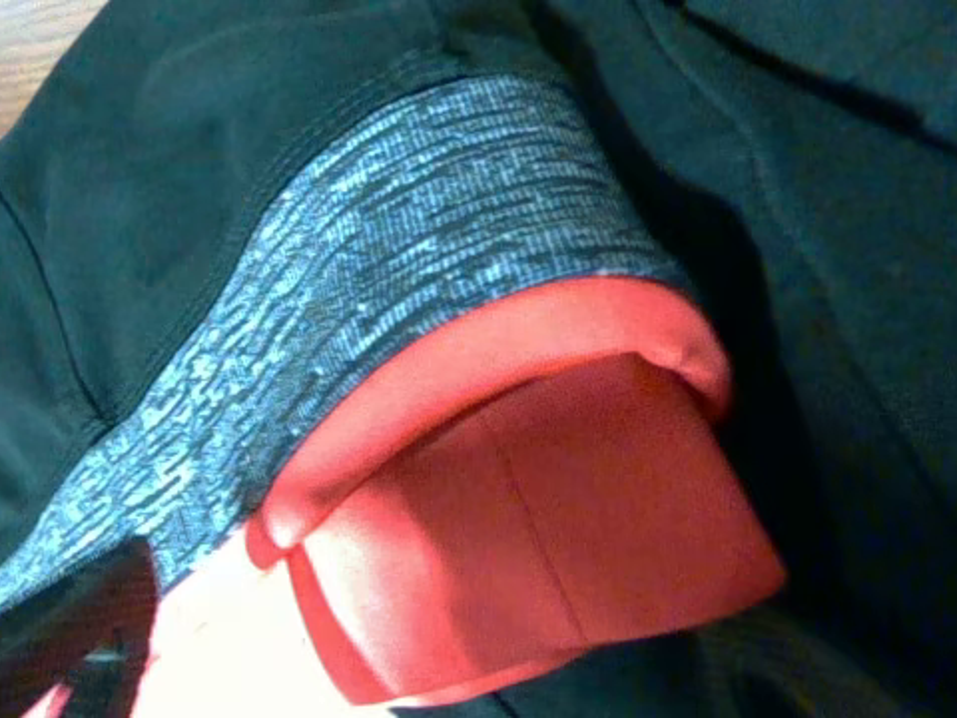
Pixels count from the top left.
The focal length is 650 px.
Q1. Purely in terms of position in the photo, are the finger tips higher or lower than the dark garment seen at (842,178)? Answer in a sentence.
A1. The finger tips are lower in the photo.

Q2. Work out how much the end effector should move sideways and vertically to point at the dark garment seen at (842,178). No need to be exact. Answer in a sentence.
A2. The end effector points straight at the dark garment seen at (842,178) after shifting 0.06 metres to the right and 0.05 metres up.

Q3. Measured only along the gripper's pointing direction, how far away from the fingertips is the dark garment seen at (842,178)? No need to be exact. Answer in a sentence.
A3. Moving straight along its axis, the tool tip reaches the level of the dark garment seen at (842,178) after 0.03 metres.

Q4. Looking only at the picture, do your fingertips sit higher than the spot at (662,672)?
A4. Yes.

